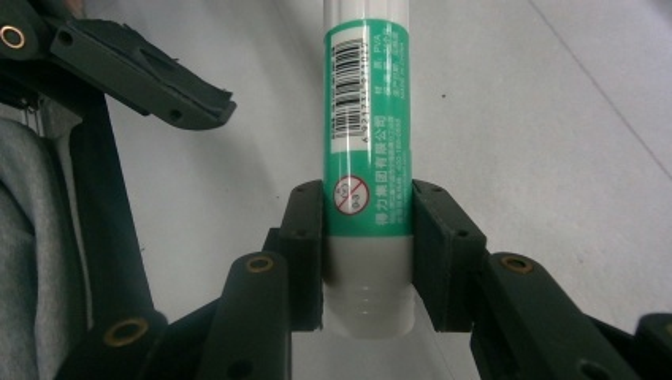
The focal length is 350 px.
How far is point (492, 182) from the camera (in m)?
0.126
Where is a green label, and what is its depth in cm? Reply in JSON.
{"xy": [366, 116], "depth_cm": 7.6}
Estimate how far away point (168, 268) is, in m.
0.156
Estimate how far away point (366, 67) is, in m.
0.076
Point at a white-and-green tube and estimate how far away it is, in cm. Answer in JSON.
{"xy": [370, 304], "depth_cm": 7.6}
